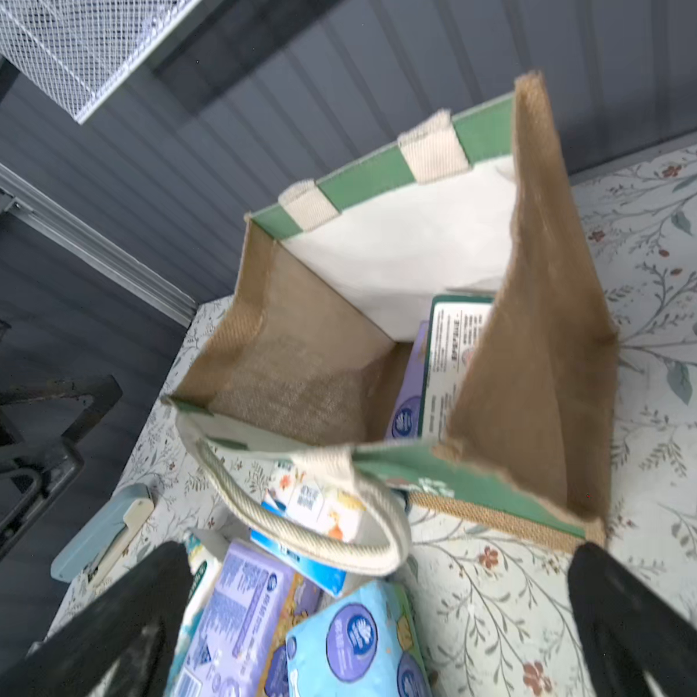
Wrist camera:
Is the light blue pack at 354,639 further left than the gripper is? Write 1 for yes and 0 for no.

1

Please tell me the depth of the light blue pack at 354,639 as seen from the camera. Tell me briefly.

I'd say 11.6 in.

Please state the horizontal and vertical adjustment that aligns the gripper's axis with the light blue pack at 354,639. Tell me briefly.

You'd move 0.9 in left and 9.1 in down.

